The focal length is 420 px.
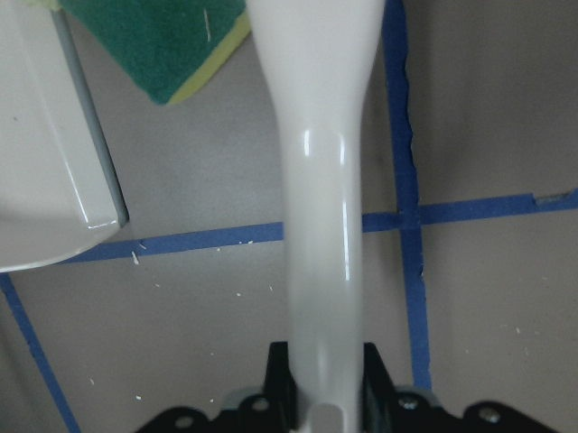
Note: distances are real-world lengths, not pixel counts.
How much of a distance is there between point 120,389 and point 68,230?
119 millimetres

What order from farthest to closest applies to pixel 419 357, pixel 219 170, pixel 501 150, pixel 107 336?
pixel 107 336 → pixel 419 357 → pixel 219 170 → pixel 501 150

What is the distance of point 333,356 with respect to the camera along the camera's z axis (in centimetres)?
11.8

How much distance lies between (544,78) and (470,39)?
0.034 metres

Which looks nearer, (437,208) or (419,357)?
(437,208)

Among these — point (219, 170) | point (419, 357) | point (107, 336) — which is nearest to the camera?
point (219, 170)

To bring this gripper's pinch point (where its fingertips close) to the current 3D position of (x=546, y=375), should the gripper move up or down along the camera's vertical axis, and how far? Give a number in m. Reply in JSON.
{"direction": "down", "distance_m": 0.025}

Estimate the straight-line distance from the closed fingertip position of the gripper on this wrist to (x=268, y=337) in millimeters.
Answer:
82

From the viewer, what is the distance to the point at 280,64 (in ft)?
0.349

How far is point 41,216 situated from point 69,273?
4.2 cm

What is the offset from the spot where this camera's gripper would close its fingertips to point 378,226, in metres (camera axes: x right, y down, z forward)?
(0.031, -0.054, 0.043)

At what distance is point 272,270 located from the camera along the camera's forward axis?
8.71 inches

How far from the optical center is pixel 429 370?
0.229m

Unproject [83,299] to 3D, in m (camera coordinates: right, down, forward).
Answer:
(-0.123, 0.049, 0.249)

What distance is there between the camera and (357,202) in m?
0.113

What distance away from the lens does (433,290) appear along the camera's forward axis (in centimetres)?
21.1

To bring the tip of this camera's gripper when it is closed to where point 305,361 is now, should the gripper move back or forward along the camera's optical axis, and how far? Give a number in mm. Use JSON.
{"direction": "back", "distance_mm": 41}

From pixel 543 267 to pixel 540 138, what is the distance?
6.2 cm

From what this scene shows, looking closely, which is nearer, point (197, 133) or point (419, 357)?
point (197, 133)

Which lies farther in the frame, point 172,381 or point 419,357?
point 172,381

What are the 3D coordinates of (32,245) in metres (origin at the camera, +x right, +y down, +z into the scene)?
(-0.127, 0.014, 0.205)

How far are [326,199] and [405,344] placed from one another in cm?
14.6

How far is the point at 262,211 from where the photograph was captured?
210mm

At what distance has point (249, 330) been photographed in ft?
0.781

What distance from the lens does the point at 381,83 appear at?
0.587 ft

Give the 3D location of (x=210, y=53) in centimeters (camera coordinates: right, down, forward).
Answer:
(-3.0, -6.2, 15.7)

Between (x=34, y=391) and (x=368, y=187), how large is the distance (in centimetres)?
26.6
